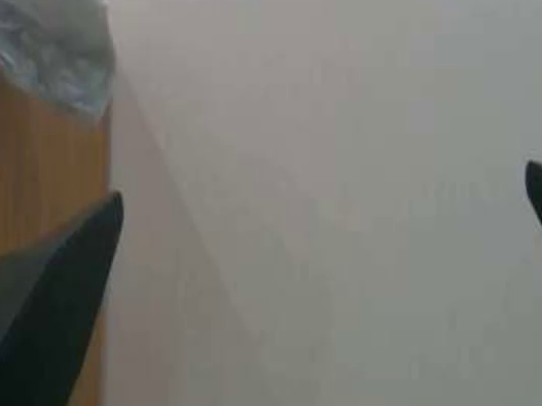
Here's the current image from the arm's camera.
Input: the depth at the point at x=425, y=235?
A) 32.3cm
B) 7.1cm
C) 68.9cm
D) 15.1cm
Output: C) 68.9cm
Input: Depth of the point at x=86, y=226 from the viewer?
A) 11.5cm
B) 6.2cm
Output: A) 11.5cm
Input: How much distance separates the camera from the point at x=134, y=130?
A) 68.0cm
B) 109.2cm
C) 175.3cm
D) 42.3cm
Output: A) 68.0cm
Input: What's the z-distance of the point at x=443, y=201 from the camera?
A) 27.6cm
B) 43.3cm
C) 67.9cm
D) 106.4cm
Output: C) 67.9cm
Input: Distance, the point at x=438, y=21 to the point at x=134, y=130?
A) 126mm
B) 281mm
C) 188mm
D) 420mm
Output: D) 420mm
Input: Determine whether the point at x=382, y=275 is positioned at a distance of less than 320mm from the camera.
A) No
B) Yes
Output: A) No
